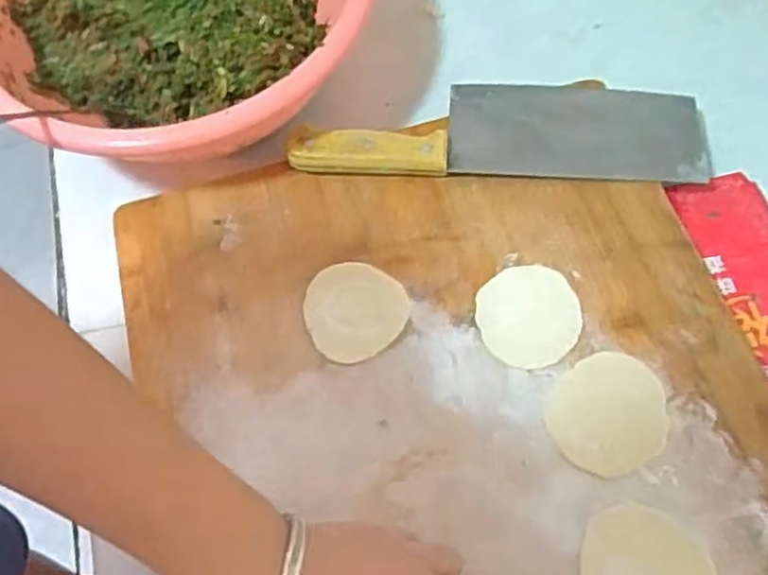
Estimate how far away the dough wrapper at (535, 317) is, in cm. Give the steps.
Edges: (474, 317), (582, 317)
Actual span ≈ 6.7 cm
Span in the image = 582 − 474 = 108 px
Focal length ≈ 730 px
Distance from the camera = focal length × actual span ÷ span in the image = 730 × 6.7 ÷ 108 = 45.3 cm
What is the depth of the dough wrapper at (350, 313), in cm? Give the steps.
Edges: (302, 311), (410, 311)
Actual span ≈ 6.9 cm
Span in the image = 410 − 302 = 108 px
Distance from the camera = focal length × actual span ÷ span in the image = 730 × 6.9 ÷ 108 = 46.6 cm
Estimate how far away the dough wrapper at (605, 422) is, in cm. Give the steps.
Edges: (605, 351), (605, 478)
Actual span ≈ 7.4 cm
Span in the image = 478 − 351 = 127 px
Distance from the camera = focal length × actual span ÷ span in the image = 730 × 7.4 ÷ 127 = 42.5 cm
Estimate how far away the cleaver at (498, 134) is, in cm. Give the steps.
Edges: (294, 131), (708, 142)
Actual span ≈ 29.2 cm
Span in the image = √((708 − 294)² + (142 − 131)²) = 414 px
Distance from the camera = focal length × actual span ÷ span in the image = 730 × 29.2 ÷ 414 = 51.5 cm
